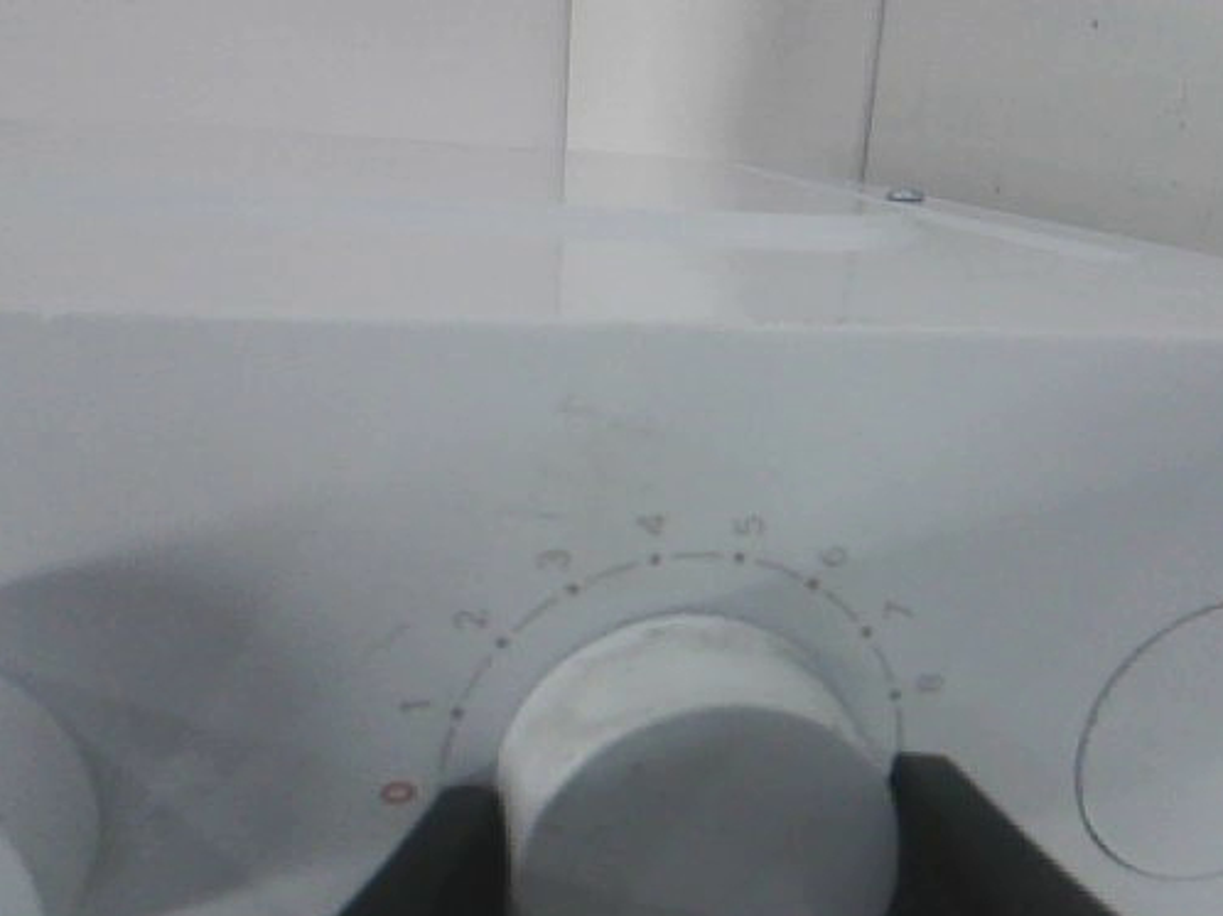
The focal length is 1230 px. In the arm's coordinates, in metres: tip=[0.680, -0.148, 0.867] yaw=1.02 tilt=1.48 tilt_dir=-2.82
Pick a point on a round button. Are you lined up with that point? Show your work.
Round button: pixel (1219, 735)
Spot straight below the gripper: (668, 863)
Gap right in the picture ~ -0.006 m, after correcting for the viewing angle (in raw pixels, the point is right of the landing spot)
Gap up in the picture ~ 0.015 m
Picture right, in the arm's axes = (cos(yaw), sin(yaw)) = (cos(1.02), sin(1.02)) = (0.523, 0.852)
Picture up, in the arm's axes = (-sin(yaw), cos(yaw)) = (-0.852, 0.523)
Move = gap right * picture right + gap up * picture up = -0.006 * (0.523, 0.852) + 0.015 * (-0.852, 0.523) = (-0.016, 0.003) m
Target = tip + move = (0.680, -0.148) + (-0.016, 0.003) = (0.664, -0.145) m
Distance to move = sqrt((-0.016)**2 + 0.003**2) = 0.016 m
Lined up (within 0.02 m)? 0.016 < 0.02, so yes
